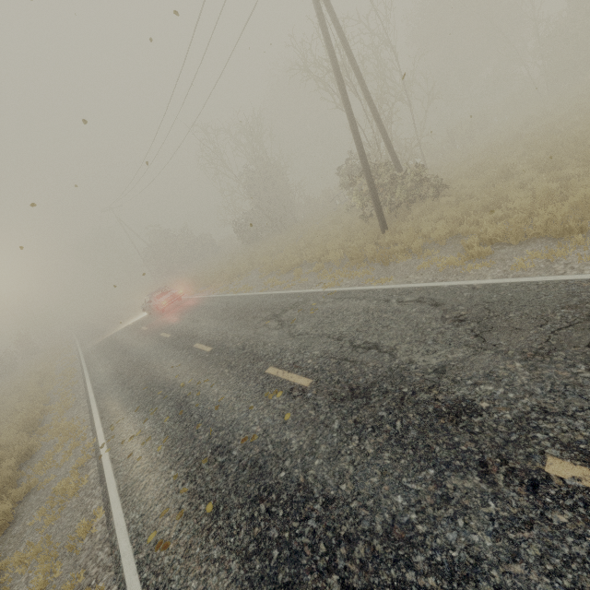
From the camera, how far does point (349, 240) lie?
47.8 feet

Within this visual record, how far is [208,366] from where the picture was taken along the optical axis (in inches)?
334

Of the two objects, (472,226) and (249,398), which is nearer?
(249,398)

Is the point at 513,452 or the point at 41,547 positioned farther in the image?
the point at 41,547

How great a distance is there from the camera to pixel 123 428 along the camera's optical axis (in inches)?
309

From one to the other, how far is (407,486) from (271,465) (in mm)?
1984

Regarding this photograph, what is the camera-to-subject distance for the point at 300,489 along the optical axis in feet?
12.4

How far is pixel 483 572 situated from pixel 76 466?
8.89m

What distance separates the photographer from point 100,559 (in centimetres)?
464

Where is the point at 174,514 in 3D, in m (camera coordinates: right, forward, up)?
(-1.83, 4.48, -3.34)

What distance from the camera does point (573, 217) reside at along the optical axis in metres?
6.17

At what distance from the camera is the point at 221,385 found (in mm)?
7141

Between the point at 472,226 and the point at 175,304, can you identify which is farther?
the point at 175,304

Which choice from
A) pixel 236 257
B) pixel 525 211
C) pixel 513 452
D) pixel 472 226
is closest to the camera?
pixel 513 452

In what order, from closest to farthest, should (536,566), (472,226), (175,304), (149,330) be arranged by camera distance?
(536,566), (472,226), (149,330), (175,304)

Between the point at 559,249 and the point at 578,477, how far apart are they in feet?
15.9

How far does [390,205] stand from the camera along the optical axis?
1452cm

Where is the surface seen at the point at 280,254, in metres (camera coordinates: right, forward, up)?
(-0.89, 18.36, 2.50)

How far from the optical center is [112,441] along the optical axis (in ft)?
24.9

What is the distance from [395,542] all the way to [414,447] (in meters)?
1.01
